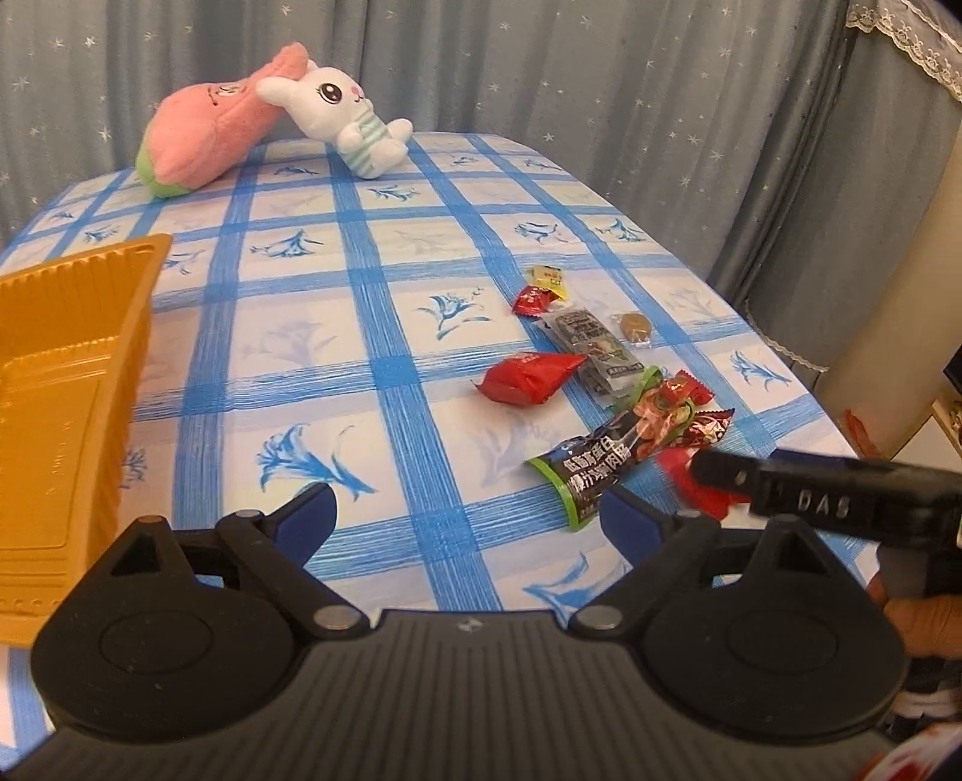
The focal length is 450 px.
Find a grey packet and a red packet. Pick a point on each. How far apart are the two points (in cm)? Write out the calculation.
Grey packet: at (593, 343), depth: about 29.2 cm
Red packet: at (530, 376), depth: about 25.5 cm
Offset in the image plane: about 5.3 cm
Depth offset = 29.2 - 25.5 = 3.7 cm
Straight-line distance = sqrt(offset in the image plane^2 + depth offset^2) = sqrt(5.3^2 + 3.7^2) = 6.5 cm
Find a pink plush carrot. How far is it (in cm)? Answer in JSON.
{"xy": [205, 139], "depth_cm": 37.4}
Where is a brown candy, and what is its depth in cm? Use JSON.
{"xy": [635, 328], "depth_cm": 32.9}
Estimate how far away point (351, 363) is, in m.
0.278
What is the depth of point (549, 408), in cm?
27.4
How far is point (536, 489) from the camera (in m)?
0.231
